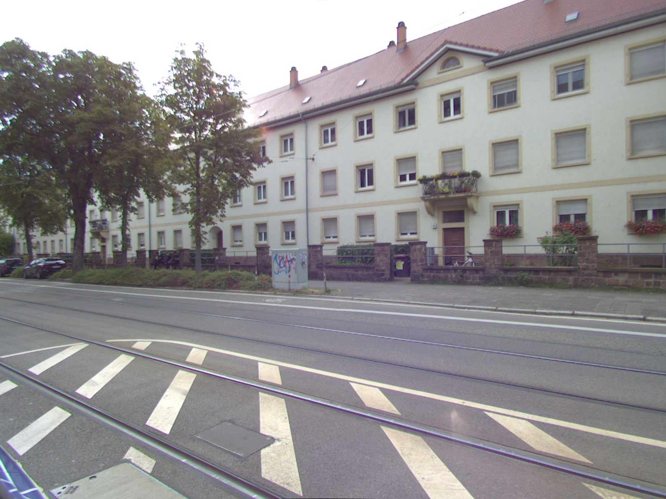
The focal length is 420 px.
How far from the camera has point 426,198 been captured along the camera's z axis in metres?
21.6

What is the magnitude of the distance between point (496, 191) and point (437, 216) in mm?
3207

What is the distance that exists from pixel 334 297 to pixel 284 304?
2282mm

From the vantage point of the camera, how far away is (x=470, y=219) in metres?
21.2

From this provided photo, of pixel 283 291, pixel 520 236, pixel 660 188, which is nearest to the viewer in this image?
pixel 283 291

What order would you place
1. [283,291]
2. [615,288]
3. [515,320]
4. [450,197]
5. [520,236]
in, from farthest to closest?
[450,197], [520,236], [283,291], [615,288], [515,320]

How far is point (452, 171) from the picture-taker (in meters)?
20.5

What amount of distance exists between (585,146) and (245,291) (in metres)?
15.6

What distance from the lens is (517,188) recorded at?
1982 cm

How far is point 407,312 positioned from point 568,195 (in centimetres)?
1299

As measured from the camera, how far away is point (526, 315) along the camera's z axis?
895 cm

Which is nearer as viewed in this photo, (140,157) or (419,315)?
(419,315)

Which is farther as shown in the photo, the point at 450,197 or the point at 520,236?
the point at 450,197

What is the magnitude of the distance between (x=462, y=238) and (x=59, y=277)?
81.7 feet

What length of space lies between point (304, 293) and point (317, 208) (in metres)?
13.5

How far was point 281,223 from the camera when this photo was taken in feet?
95.5

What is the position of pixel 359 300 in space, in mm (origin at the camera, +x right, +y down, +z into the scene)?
(793, 1495, 12624)

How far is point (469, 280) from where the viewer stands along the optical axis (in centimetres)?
1513

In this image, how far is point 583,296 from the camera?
37.6ft

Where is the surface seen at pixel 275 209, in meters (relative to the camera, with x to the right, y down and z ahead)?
(-4.08, -2.73, 29.38)

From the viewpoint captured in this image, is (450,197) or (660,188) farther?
(450,197)

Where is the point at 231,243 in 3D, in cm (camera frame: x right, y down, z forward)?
(-795, -44, 3236)

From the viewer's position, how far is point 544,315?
888 centimetres
